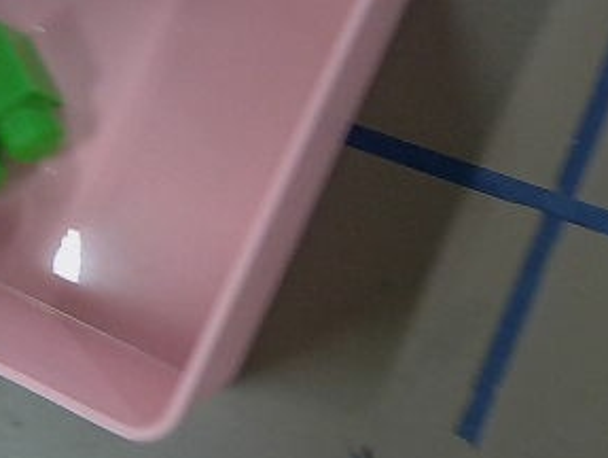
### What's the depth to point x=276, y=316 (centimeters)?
The depth is 42.1 centimeters.

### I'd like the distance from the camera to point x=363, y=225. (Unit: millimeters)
About 419 millimeters from the camera.

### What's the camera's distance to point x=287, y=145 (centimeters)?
I'd estimate 42.3 centimeters.

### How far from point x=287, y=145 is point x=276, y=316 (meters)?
Just about 0.074 meters.

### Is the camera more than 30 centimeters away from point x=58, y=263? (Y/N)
Y

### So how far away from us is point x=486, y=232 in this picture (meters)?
It's roughly 0.412 meters from the lens.

